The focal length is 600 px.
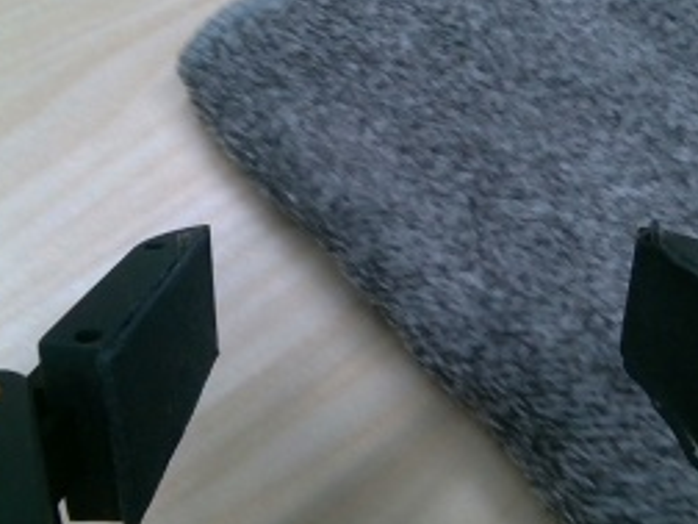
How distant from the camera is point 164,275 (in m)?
0.081

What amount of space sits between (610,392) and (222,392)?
75 millimetres

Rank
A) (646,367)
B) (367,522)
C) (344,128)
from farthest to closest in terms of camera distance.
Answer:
1. (344,128)
2. (367,522)
3. (646,367)

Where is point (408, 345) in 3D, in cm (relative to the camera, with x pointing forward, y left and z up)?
(13.2, -1.3, -1.8)

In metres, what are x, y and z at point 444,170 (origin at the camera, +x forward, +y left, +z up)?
(0.141, -0.023, 0.022)

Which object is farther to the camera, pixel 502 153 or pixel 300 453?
pixel 502 153

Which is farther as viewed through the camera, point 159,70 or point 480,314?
point 159,70

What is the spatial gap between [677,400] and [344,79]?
0.102 metres

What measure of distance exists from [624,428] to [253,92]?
0.336ft

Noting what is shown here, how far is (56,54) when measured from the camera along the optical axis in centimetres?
15.5

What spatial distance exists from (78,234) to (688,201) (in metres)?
0.145

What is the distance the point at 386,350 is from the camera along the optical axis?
133 mm

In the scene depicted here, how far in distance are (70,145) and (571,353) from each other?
12.2 cm

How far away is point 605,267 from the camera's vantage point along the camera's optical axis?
0.414ft

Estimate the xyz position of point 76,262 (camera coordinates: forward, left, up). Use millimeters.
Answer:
(134, 60, 0)

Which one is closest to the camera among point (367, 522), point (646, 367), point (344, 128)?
point (646, 367)

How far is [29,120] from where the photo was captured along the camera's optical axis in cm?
14.7

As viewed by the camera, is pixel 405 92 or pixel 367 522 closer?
pixel 367 522

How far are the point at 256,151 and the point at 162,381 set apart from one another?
0.230 feet

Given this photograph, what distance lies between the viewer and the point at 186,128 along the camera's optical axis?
15.0 cm

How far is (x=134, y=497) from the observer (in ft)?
0.233

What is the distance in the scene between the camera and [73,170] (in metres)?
0.143

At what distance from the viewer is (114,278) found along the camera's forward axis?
8.0 cm
